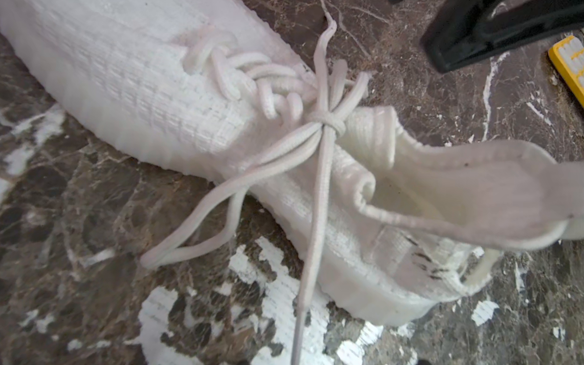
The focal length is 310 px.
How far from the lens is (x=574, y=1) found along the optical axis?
0.256ft

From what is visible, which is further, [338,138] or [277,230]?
[277,230]

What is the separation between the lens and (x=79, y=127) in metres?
0.149

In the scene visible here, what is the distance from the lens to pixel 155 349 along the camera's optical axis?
0.131 metres

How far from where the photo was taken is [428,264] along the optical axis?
11.1 centimetres

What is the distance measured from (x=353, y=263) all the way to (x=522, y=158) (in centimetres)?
7.3

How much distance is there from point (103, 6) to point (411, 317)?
7.06 inches

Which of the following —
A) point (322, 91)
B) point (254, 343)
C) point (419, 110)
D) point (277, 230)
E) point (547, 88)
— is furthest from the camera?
point (547, 88)

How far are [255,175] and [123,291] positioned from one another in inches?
2.93

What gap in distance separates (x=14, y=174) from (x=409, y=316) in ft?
0.560

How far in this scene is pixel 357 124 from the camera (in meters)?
0.119

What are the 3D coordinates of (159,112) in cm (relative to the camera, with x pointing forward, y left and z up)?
(12.6, 4.8, 2.4)

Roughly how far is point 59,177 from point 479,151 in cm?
16.4

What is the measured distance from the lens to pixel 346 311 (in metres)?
0.151

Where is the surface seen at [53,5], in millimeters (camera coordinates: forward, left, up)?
(125, 82, 57)

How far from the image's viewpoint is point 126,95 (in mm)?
128

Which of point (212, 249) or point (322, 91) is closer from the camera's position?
point (322, 91)

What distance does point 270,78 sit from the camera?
13.4 centimetres

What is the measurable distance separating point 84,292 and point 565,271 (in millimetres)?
335

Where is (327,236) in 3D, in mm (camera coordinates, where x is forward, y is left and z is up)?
(127, -15, -21)

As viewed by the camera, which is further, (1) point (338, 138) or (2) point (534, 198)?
(1) point (338, 138)

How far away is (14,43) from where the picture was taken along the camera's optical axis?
0.450ft

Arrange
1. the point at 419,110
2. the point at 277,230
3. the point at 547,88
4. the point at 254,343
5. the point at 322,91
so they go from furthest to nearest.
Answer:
the point at 547,88
the point at 419,110
the point at 277,230
the point at 254,343
the point at 322,91
